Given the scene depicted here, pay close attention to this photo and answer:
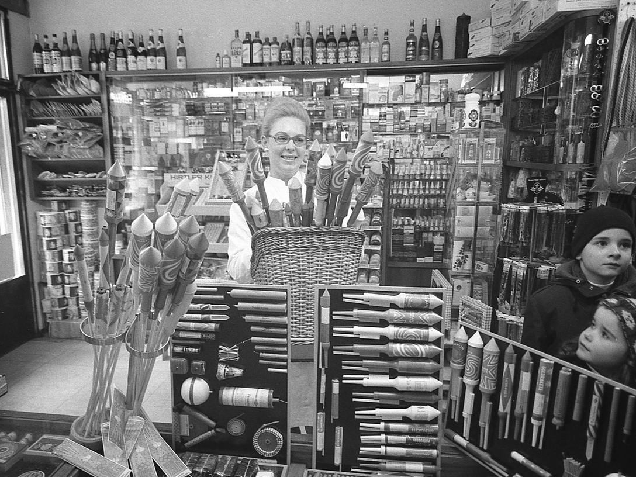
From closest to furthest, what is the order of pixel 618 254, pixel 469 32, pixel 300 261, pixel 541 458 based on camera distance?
1. pixel 541 458
2. pixel 300 261
3. pixel 618 254
4. pixel 469 32

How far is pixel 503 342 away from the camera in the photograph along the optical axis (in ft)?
3.59

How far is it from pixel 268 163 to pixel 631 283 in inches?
112

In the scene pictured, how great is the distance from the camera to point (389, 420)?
1.14 meters

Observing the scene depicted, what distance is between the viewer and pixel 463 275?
4.14 metres

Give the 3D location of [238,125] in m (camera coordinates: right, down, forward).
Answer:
(-0.83, -1.17, 4.76)

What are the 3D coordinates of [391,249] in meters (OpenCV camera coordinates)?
(0.79, 0.12, 5.00)

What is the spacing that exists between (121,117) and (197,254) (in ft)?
14.9

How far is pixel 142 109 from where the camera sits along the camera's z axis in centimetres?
487

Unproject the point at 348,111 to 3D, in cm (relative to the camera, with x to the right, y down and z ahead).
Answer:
(31, -129, 468)

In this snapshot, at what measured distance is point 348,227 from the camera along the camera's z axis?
1.35 meters

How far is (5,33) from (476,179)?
4.78m

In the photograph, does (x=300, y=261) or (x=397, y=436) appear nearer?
(x=397, y=436)

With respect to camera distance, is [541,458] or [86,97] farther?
[86,97]

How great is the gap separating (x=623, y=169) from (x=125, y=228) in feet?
14.6

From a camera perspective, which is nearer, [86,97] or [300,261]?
[300,261]

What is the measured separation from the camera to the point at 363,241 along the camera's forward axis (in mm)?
1364

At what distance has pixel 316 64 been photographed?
15.0 ft

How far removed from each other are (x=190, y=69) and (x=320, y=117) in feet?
4.55

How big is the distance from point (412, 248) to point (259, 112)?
84.9 inches

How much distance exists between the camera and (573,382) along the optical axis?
0.99 m

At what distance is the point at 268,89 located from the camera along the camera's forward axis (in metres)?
4.63

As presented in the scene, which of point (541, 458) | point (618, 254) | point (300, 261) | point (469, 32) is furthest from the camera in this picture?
point (469, 32)
